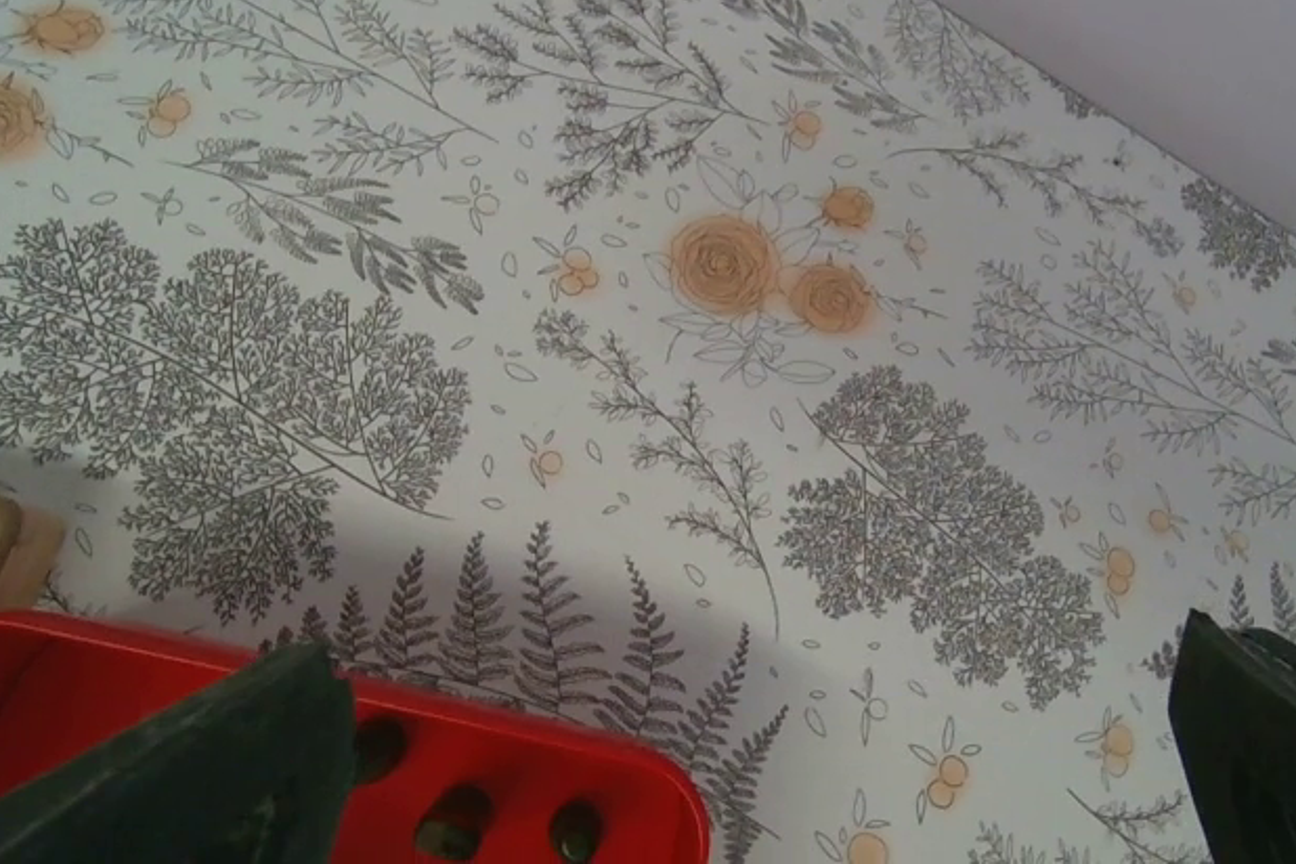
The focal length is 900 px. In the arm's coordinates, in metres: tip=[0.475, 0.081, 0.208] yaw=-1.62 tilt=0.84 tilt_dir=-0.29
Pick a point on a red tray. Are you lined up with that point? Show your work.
Red tray: pixel (15, 686)
Where the gripper would land if it went straight down: (622, 703)
Offset right in the image ~ -0.160 m
Offset up in the image ~ 0.002 m
Image right, in the arm's axes = (cos(yaw), sin(yaw)) = (cos(-1.62), sin(-1.62)) = (-0.049, -0.999)
Image up, in the arm's axes = (-sin(yaw), cos(yaw)) = (0.999, -0.049)
Move = offset right * image right + offset up * image up = -0.160 * (-0.049, -0.999) + 0.002 * (0.999, -0.049) = (0.010, 0.160) m
Target = tip + move = (0.475, 0.081) + (0.010, 0.160) = (0.485, 0.241) m
Length of the move = sqrt(0.010**2 + 0.160**2) = 0.160 m
Lined up (within 0.02 m)? 0.160 >= 0.02, so no
